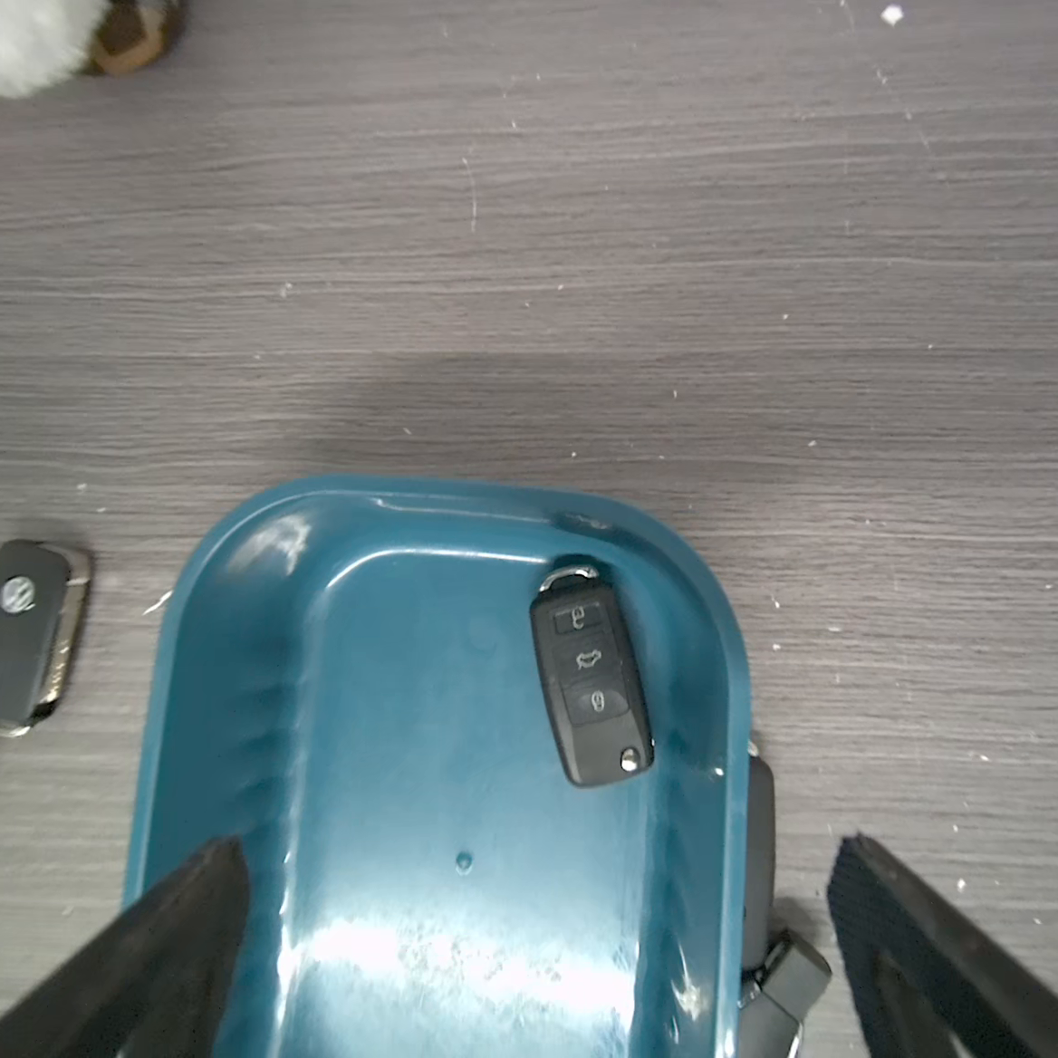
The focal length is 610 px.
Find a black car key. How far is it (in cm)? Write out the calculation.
Pixel: (598, 716)
Edge pixels: (543, 684), (635, 664)
Size in pixels = sqrt((635 - 543)^2 + (684 - 664)^2) = 94 px
Actual size ≈ 3.1 cm
Depth = focal length * actual size / size in pixels = 610 * 3.1 / 94 = 20.1 cm
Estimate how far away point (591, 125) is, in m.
0.246
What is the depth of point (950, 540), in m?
0.220
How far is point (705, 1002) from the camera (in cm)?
15.9
